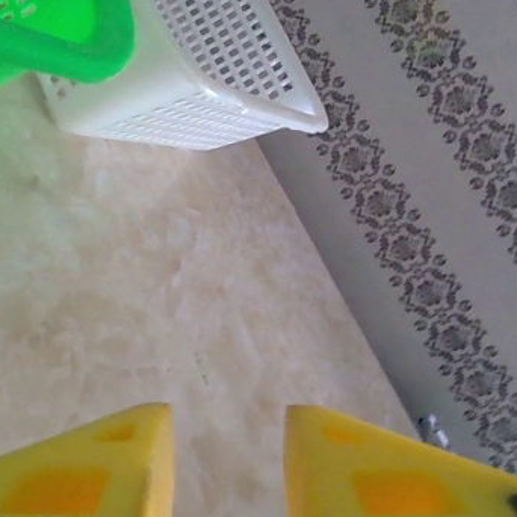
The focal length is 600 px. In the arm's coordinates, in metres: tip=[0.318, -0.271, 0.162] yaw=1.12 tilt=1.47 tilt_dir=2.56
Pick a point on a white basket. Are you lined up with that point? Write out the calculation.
White basket: at (195, 83)
Where the gripper would land if it went straight down: left of the image
Gap right in the image ~ 0.016 m
Gap up in the image ~ 0.217 m
Image right, in the arm's axes = (cos(yaw), sin(yaw)) = (cos(1.12), sin(1.12)) = (0.436, 0.900)
Image up, in the arm's axes = (-sin(yaw), cos(yaw)) = (-0.900, 0.436)
Move = gap right * image right + gap up * image up = 0.016 * (0.436, 0.900) + 0.217 * (-0.900, 0.436) = (-0.188, 0.109) m
New position = tip + move = (0.318, -0.271) + (-0.188, 0.109) = (0.130, -0.162) m
Distance to move = sqrt((-0.188)**2 + 0.109**2) = 0.217 m
Lined up (within 0.02 m)? 0.217 >= 0.02, so no
